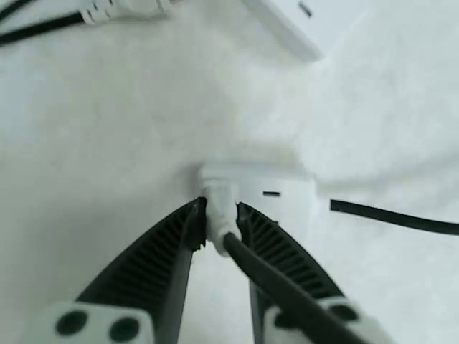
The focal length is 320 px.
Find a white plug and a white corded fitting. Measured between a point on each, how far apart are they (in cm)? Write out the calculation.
White plug: at (308, 26), depth ≈ 13.6 cm
White corded fitting: at (99, 11), depth ≈ 14.0 cm
Offset in the image plane ≈ 9.0 cm
Depth offset = 14.0 - 13.6 = 0.4 cm
Straight-line distance = √(offset in the image plane² + depth offset²) = √(9.0² + 0.4²) = 9.0 cm
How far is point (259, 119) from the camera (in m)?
0.145
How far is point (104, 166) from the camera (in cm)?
15.0
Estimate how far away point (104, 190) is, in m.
0.152
